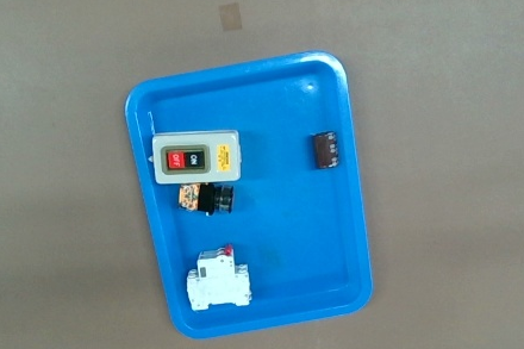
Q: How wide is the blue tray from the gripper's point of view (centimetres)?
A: 26.2
